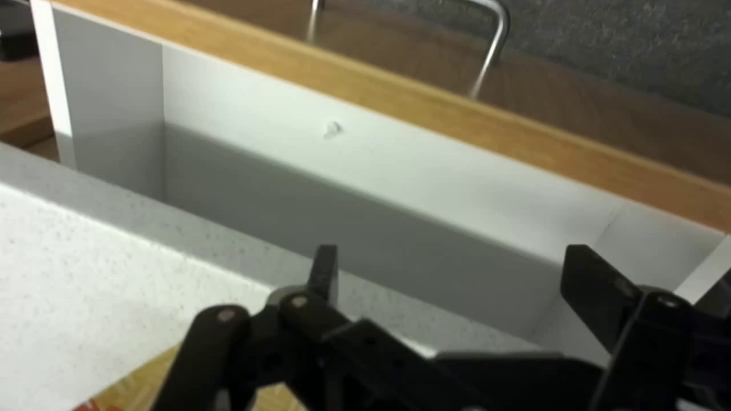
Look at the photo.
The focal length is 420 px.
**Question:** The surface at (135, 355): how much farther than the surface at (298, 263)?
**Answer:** 3.4cm

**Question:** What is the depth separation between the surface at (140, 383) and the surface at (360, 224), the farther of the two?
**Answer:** 17.5cm

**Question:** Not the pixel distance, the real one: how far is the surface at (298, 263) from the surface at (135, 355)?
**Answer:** 12.8cm

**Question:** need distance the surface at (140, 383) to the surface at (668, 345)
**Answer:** 19.7cm

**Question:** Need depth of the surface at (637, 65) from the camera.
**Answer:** 89.4cm

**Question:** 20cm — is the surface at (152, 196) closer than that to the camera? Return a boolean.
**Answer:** false

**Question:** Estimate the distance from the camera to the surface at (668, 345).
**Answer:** 9.0cm

